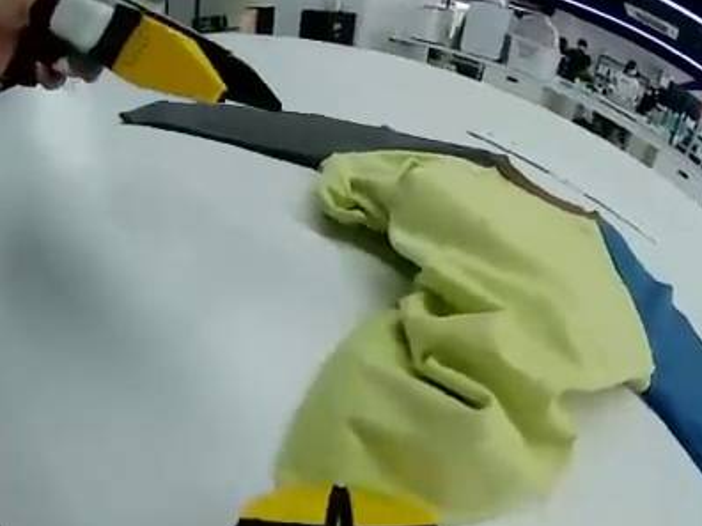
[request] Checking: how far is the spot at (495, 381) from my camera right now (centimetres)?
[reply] 11.6 centimetres
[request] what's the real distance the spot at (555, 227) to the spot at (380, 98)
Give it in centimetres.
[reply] 36.3 centimetres
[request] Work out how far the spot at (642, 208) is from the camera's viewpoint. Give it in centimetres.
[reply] 41.6 centimetres
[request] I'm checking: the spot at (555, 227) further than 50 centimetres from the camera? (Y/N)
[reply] N
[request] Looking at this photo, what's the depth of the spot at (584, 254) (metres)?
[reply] 0.246 metres
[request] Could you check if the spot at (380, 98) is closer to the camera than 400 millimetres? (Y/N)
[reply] N
